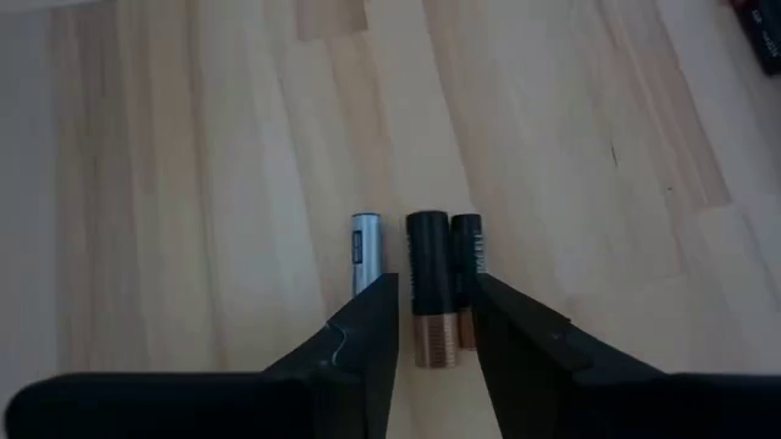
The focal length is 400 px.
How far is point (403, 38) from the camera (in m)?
0.15
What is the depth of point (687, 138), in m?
0.14
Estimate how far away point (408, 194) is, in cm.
13.8
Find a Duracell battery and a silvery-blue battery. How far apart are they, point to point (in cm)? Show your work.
Duracell battery: at (435, 310), depth ~ 12.2 cm
Silvery-blue battery: at (367, 233), depth ~ 12.8 cm
Gap in the image plane ~ 3.1 cm
Depth gap = 12.8 - 12.2 = 0.6 cm
Distance = sqrt(gap in the image plane**2 + depth gap**2) = sqrt(3.1**2 + 0.6**2) = 3.2 cm
